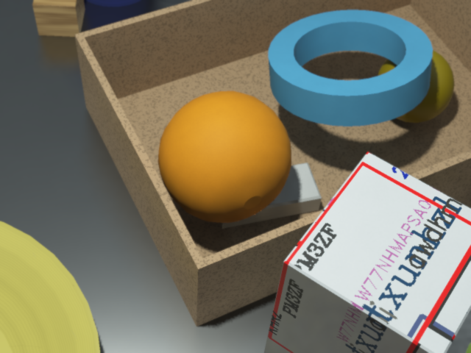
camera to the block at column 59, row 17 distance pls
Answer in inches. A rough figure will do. ~24 inches
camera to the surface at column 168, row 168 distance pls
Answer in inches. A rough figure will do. ~18 inches
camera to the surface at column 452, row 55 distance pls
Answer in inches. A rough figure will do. ~25 inches
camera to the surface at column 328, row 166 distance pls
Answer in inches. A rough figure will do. ~22 inches
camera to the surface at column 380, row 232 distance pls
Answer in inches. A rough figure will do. ~12 inches
